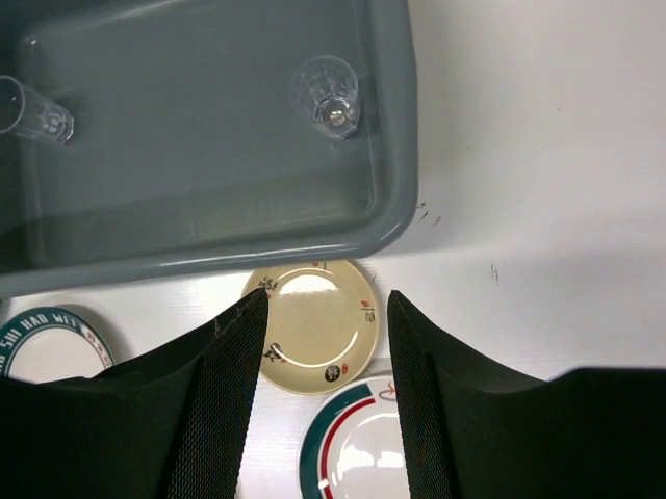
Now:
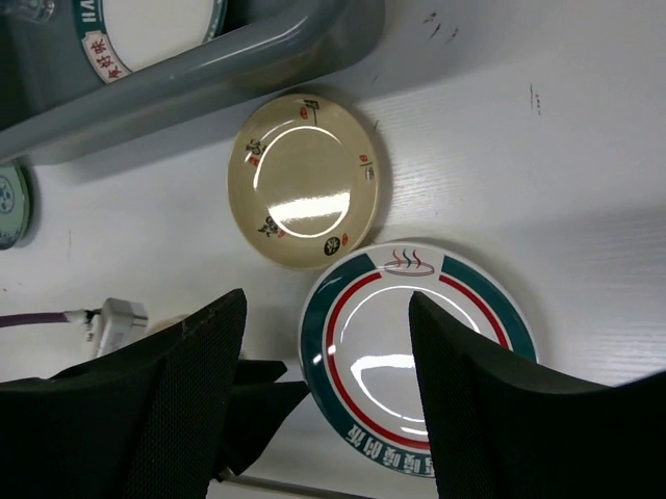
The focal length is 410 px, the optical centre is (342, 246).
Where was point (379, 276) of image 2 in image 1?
[373, 401]
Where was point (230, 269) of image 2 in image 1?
hidden
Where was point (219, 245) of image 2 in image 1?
hidden
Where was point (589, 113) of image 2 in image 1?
[531, 288]
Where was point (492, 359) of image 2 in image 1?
on the gripper
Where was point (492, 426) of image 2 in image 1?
on the gripper
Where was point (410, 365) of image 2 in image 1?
[397, 480]
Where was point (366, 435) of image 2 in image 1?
out of view
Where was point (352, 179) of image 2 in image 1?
[354, 319]
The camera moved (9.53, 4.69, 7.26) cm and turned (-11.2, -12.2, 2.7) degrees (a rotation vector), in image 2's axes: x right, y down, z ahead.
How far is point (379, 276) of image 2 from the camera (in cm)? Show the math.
Same point in image 1: (373, 401)
Lens distortion: small
Corrected for the turn = (373, 401) rotated by (11.2, 12.2, -2.7) degrees = (465, 315)
Disparity in x = 465 − 379 = 86 px
Pixels from centre = 465 − 342 = 123 px
Depth = (focal length × move right − pixels from centre × move ahead) / disparity = (410 × 9.53 − 123 × 7.26) / 86 = (3907.3 − 892.98) / 86 = 3014.32 / 86 = 35.1 cm
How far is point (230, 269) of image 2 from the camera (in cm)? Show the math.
Same point in image 1: hidden, so can't triangulate
Depth ≈ 42.0 cm
